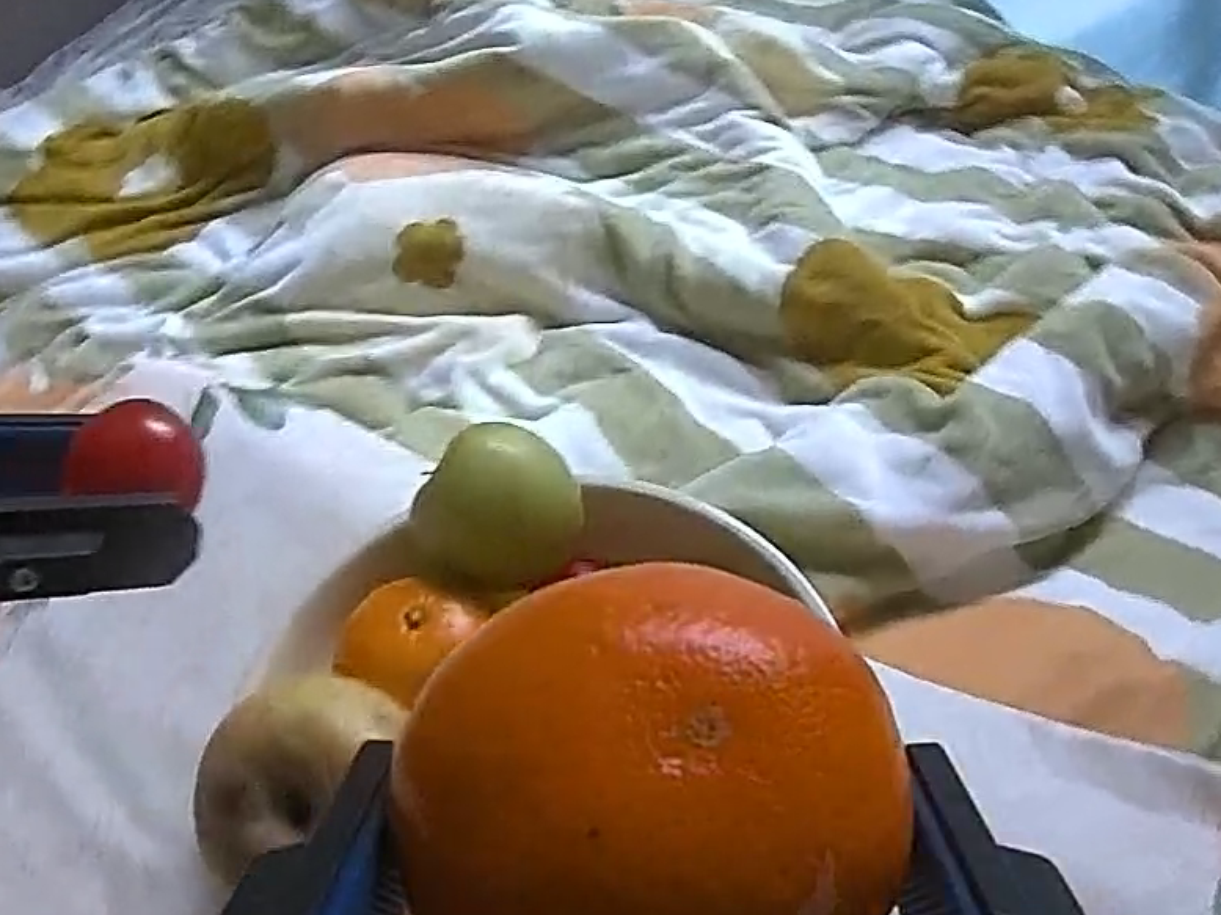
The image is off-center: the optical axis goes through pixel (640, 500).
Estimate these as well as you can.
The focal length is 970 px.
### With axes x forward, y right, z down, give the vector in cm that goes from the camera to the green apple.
(29.8, -4.5, -0.4)

